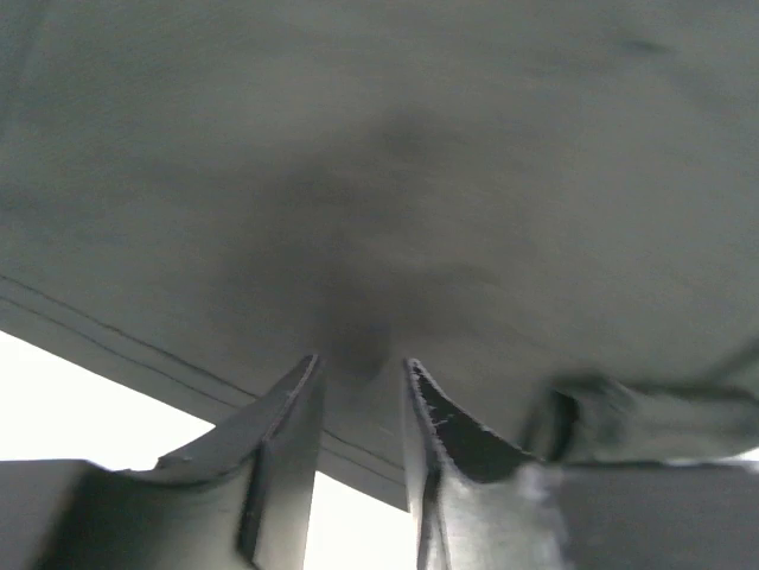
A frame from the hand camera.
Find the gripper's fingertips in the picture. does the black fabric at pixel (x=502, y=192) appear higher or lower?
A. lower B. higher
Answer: B
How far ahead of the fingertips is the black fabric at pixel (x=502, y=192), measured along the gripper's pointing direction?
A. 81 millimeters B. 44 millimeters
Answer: B
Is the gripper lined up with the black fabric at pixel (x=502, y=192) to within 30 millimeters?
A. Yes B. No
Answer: B
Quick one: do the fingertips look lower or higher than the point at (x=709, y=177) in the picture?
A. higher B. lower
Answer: B
